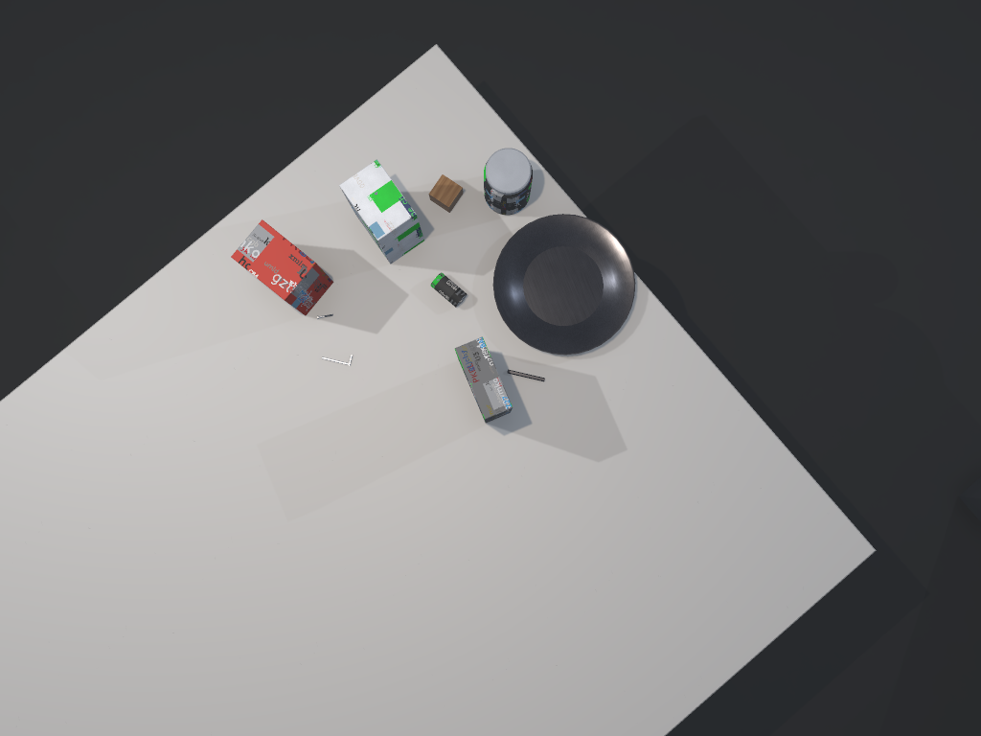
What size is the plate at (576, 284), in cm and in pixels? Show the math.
True span ≈ 20.8 cm
Opposite edges: (493, 284), (634, 284)
Span in pixels = 634 − 493 = 141 px
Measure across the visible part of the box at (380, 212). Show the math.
True span ≈ 6.5 cm
Opposite edges: (363, 225), (403, 197)
Span in pixels = √((403 − 363)² + (225 − 197)²) = 49 px
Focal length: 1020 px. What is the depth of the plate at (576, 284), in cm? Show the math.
Depth = focal length × true span / span in pixels = 1020 × 20.8 / 141 = 150.5 cm
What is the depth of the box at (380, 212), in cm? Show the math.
Depth = focal length × true span / span in pixels = 1020 × 6.5 / 49 = 135.3 cm
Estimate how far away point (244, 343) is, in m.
1.523
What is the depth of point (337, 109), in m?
2.336
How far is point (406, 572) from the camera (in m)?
1.495
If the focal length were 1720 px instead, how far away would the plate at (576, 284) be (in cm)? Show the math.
Depth = focal length × true span / span in pixels = 1720 × 20.8 / 141 = 253.7 cm
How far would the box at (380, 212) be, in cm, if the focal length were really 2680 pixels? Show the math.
Depth = focal length × true span / span in pixels = 2680 × 6.5 / 49 = 355.5 cm
